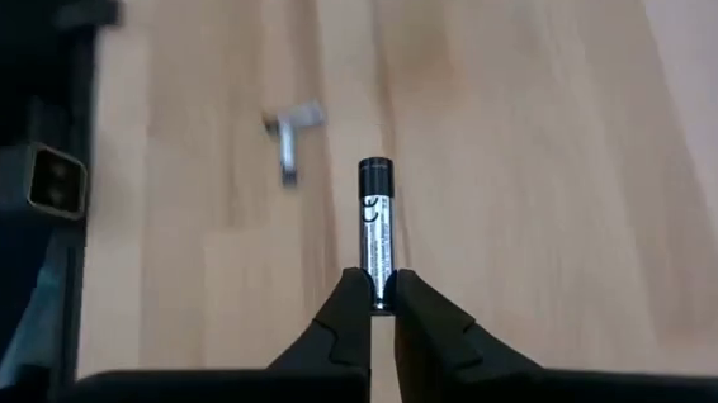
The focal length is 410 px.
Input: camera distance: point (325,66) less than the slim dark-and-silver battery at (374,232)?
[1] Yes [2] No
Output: [2] No
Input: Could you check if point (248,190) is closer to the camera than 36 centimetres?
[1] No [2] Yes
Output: [2] Yes
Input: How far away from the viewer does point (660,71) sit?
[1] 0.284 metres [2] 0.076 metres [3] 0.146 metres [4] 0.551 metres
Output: [1] 0.284 metres
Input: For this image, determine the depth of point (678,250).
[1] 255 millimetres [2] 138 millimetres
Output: [1] 255 millimetres
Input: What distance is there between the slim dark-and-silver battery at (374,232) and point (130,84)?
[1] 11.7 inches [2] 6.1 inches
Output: [1] 11.7 inches
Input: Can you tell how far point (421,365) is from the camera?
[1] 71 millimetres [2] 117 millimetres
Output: [1] 71 millimetres
